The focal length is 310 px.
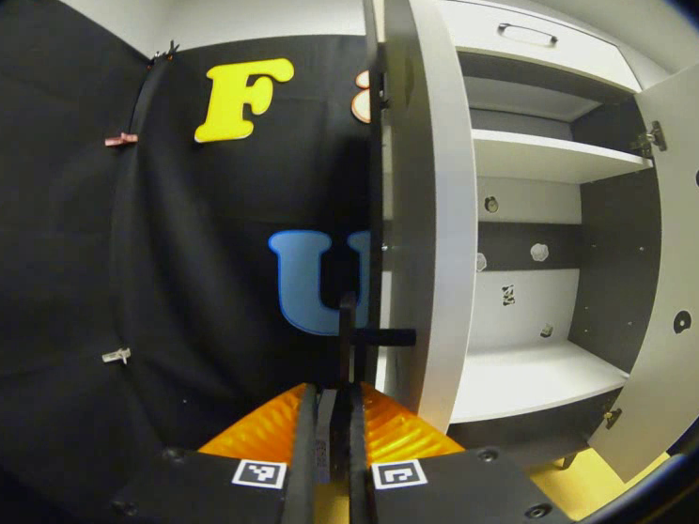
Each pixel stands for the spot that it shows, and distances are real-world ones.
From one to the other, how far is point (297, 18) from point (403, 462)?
908mm

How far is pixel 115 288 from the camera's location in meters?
0.61

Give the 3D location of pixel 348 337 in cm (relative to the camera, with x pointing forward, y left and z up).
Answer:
(12.5, 0.0, -3.7)

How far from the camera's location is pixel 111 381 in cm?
57.9

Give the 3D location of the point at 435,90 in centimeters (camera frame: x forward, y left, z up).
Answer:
(8.4, -3.0, 6.5)

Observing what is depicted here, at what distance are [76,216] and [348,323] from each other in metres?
0.75

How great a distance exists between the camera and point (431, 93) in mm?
84

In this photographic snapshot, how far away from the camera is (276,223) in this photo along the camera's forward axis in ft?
1.86

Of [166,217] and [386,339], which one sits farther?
[166,217]

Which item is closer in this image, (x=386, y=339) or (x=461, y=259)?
(x=461, y=259)

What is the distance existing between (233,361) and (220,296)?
17.6 cm

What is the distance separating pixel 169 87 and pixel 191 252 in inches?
19.70

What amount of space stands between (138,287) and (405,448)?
77.4 centimetres

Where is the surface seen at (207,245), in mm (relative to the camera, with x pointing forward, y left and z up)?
(585, 301, 36)

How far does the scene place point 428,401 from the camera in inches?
3.86

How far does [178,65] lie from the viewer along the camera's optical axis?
536 millimetres

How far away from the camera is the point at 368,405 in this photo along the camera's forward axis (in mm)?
107

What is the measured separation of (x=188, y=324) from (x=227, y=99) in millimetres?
599

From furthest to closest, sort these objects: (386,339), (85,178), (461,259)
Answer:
(85,178) > (386,339) > (461,259)

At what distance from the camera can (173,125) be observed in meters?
0.56

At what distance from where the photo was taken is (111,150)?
1.756 ft

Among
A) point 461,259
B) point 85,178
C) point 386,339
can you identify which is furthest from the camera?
point 85,178
